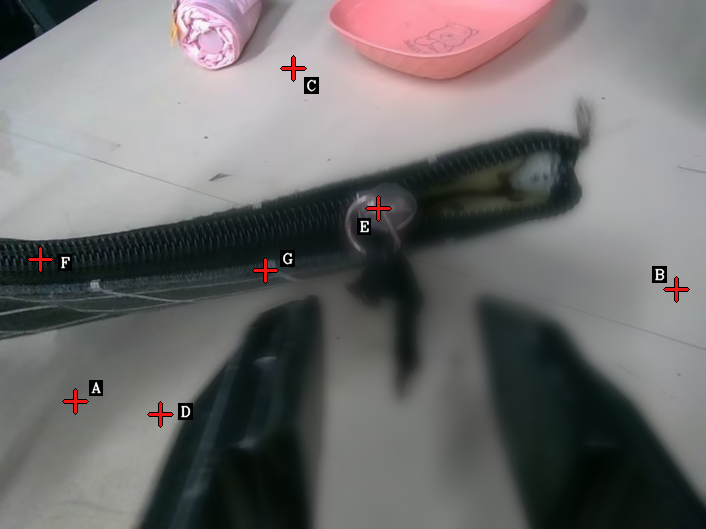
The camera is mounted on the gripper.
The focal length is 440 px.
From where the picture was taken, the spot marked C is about 36 cm away.
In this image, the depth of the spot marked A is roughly 20 cm.
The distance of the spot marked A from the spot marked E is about 19 cm.
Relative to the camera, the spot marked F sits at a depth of 10 cm.
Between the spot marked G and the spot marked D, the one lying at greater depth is the spot marked D.
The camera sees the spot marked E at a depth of 9 cm.
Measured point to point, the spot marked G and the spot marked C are 31 cm apart.
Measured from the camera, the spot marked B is 17 cm away.
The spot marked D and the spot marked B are 21 cm apart.
